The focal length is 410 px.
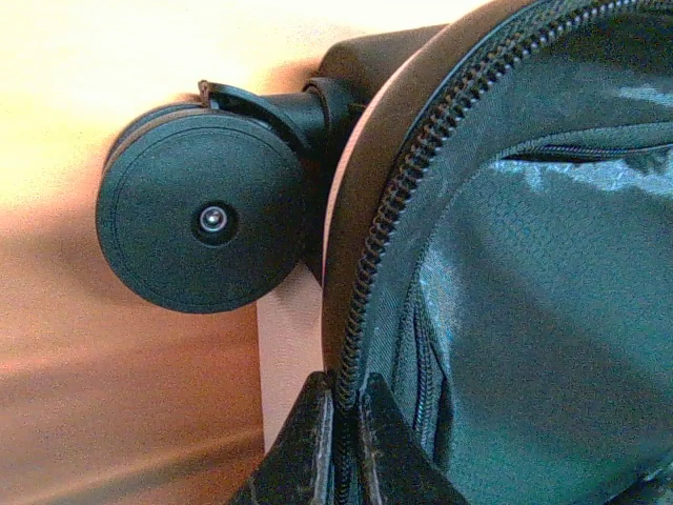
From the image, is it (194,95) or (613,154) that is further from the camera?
(613,154)

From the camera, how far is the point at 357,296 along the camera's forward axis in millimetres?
82

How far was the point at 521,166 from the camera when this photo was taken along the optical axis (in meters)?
0.17

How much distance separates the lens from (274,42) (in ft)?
0.51

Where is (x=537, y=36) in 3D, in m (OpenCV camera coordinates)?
(0.038, -0.041, 0.077)

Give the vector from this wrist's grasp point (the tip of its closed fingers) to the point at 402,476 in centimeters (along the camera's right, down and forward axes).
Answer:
(0.7, -0.4, -4.2)

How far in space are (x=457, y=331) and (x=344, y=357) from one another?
0.12 meters

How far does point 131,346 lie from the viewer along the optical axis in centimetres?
15.8

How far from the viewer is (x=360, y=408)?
7.3cm

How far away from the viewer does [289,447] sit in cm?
6.1

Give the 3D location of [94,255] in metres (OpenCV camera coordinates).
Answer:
(-0.086, 0.001, 0.144)

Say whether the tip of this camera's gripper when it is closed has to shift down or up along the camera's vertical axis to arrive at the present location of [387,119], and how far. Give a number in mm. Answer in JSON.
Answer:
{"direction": "up", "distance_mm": 61}

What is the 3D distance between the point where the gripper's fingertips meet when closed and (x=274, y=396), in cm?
9.8

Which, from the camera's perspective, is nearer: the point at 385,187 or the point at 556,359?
the point at 385,187

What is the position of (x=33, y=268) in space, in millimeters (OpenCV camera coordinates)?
(-102, 6, 136)

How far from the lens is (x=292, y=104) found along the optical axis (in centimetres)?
13.3

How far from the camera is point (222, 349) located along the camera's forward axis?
0.586ft

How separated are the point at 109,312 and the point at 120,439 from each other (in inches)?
2.21

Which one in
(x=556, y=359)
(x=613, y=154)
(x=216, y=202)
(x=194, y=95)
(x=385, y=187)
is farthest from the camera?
(x=556, y=359)

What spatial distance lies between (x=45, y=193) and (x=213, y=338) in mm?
82

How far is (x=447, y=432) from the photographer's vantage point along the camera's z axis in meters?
0.20

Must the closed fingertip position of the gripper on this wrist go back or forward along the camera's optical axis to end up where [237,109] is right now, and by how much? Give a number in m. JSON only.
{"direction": "forward", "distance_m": 0.028}

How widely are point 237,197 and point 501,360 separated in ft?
0.50

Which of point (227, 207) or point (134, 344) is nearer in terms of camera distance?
point (227, 207)

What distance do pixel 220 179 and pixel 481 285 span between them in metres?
0.12

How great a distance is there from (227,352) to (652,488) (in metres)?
0.34

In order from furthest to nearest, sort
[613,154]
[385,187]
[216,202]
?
[613,154]
[216,202]
[385,187]
